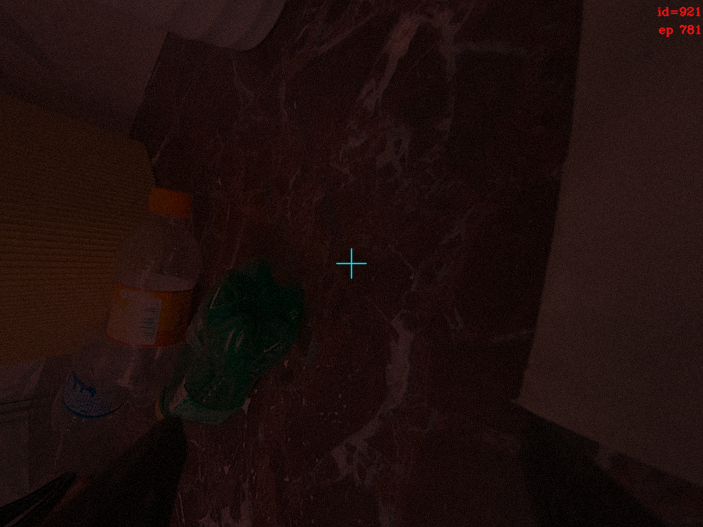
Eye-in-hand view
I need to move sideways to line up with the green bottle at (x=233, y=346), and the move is 2.2 in to the left.
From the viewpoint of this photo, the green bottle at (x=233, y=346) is 7.1 in away.
